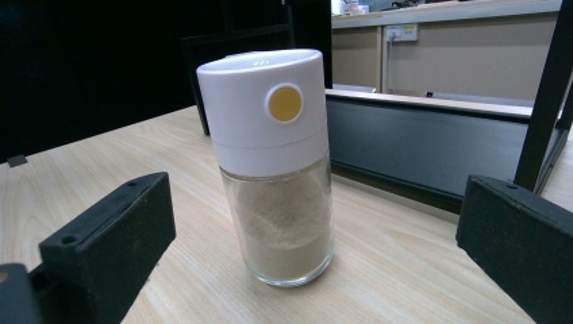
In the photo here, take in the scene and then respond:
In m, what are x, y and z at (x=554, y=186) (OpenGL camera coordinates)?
(0.224, -0.020, -0.242)

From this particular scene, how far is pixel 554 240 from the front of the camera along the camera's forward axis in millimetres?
62

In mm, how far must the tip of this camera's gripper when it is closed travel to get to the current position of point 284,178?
29

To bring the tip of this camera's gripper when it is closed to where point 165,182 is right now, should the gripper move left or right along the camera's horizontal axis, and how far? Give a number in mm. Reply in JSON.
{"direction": "left", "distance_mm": 44}

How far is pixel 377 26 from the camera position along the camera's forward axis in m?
1.497

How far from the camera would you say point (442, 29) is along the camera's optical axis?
1.339 m

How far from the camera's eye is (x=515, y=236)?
0.071 m

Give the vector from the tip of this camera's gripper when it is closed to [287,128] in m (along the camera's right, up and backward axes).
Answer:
(-0.008, 0.023, -0.015)

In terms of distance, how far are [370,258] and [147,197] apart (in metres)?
0.161

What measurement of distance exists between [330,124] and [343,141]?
0.065 metres

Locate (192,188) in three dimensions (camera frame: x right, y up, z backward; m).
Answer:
(-0.100, -0.027, -0.316)

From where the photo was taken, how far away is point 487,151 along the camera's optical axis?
300mm

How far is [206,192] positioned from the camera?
304 mm

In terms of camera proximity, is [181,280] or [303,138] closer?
[303,138]

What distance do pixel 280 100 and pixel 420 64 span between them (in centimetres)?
158.1

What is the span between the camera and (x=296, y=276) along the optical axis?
0.570 ft

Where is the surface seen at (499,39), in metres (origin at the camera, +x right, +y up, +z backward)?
(0.915, 0.528, -1.243)

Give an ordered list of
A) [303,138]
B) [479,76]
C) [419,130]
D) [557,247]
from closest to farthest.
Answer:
[557,247], [303,138], [419,130], [479,76]

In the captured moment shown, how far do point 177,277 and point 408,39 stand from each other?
5.122ft

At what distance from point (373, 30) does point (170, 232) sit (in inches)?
66.09

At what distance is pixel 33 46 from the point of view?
965 mm

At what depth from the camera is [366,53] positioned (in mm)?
1608

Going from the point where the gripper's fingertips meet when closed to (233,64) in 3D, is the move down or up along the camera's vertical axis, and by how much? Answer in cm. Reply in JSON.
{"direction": "up", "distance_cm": 5.3}

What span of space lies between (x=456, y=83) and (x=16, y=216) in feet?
5.344

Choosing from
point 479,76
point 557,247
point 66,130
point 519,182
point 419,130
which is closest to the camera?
point 557,247

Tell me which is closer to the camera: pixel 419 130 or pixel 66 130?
pixel 419 130

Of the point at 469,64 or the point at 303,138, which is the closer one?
the point at 303,138
